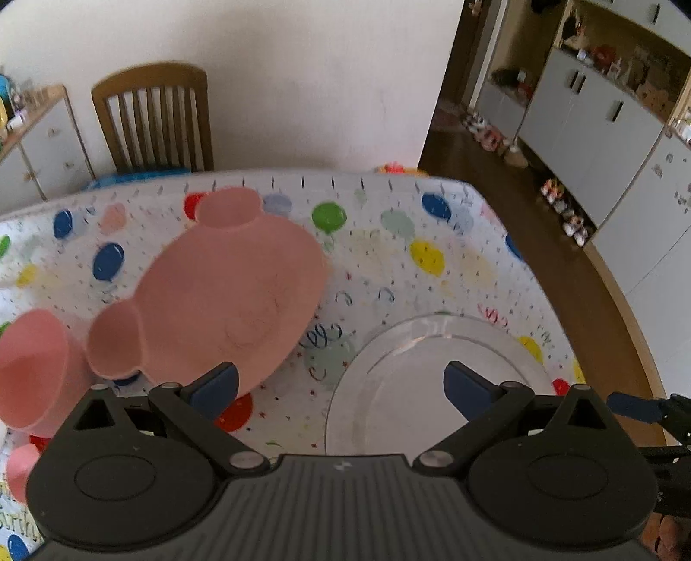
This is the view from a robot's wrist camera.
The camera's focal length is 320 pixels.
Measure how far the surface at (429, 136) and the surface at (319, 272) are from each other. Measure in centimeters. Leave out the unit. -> 220.2
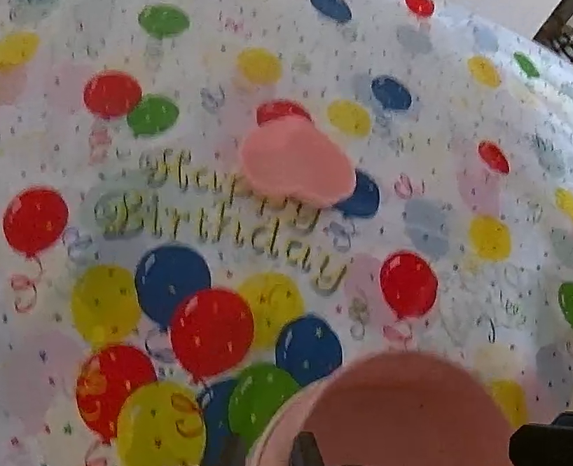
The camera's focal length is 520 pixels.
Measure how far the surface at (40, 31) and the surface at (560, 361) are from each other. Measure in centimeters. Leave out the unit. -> 47.7
